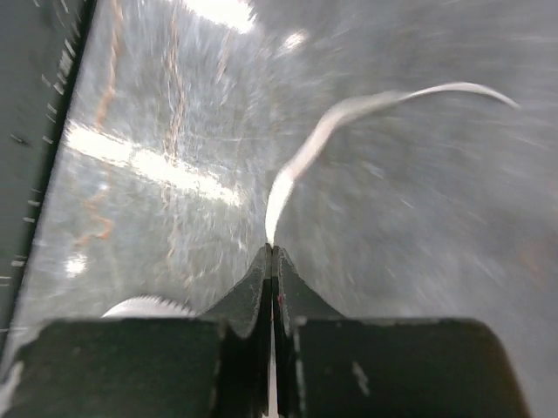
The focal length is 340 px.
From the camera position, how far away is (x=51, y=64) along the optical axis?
191 mm

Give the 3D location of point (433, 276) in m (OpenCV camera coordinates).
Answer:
(0.102, 0.044, 0.222)

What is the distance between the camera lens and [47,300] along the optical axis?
22.8 centimetres

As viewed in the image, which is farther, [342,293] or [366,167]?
[342,293]

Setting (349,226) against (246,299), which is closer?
(246,299)

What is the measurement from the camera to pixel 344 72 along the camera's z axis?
0.629 ft

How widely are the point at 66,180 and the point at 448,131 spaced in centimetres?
23.2

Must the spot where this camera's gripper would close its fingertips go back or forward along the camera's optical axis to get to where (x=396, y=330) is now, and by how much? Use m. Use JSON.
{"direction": "back", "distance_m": 0.116}

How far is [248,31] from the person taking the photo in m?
0.19

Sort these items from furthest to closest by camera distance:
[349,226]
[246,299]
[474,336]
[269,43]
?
[349,226]
[269,43]
[246,299]
[474,336]

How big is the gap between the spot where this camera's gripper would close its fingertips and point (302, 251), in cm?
7.1

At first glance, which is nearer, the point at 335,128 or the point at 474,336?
the point at 474,336

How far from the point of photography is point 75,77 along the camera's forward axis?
0.19m

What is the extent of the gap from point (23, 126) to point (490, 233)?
0.960 ft

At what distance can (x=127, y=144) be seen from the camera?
0.20 m

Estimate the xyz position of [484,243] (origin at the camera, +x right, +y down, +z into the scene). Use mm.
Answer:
(132, 22, 216)

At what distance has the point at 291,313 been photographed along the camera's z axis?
0.260 ft

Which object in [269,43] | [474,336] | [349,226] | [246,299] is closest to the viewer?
[474,336]

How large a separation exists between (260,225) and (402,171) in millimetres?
92

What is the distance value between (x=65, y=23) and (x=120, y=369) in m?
0.22

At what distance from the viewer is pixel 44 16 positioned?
0.606ft

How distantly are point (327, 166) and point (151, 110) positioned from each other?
10.9 cm

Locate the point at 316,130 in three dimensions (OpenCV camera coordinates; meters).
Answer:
(0.023, -0.047, 0.200)

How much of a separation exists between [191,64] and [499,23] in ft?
0.56

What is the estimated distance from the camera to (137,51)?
7.48 inches

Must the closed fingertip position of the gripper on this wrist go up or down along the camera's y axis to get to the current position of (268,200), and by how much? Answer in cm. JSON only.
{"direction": "up", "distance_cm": 2.6}

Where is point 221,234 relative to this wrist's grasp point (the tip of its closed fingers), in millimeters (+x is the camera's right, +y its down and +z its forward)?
(-33, -5, 67)
